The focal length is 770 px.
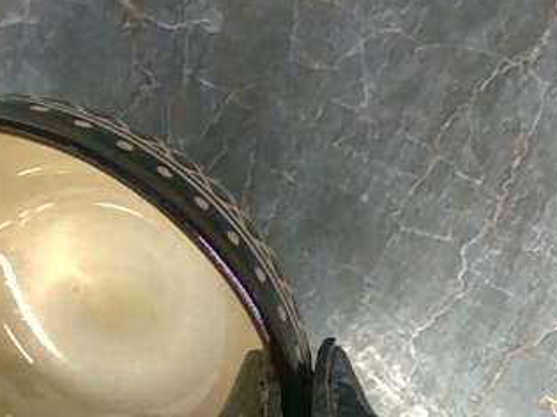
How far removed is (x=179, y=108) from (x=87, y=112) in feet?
0.226

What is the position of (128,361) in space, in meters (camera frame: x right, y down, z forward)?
(-0.034, 0.035, 0.175)

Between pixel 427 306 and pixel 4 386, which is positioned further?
pixel 427 306

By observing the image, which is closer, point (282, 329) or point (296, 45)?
point (282, 329)

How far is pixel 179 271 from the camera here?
6.42 inches

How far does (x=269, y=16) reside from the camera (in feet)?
0.626

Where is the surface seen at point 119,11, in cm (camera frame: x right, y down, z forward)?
(-4.0, -5.0, 20.3)

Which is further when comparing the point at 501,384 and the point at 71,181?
the point at 501,384

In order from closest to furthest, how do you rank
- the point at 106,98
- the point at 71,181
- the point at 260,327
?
the point at 260,327 → the point at 71,181 → the point at 106,98

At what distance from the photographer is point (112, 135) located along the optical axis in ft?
0.424

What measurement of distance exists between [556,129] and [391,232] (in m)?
0.046

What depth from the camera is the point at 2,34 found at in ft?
0.705

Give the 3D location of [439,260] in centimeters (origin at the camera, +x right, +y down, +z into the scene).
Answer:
(4.1, 1.3, 19.2)

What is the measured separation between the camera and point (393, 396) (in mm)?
204

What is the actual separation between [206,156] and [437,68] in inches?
2.51

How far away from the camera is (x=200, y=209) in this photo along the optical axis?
0.411 feet

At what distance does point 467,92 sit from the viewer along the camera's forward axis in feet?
0.592

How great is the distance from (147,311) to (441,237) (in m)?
0.074

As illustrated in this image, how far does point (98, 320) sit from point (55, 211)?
2.7 cm

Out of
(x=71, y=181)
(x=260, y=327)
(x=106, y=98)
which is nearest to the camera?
(x=260, y=327)

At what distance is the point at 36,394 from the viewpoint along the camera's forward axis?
0.576ft

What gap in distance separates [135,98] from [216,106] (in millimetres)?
23

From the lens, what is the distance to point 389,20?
18.2 cm
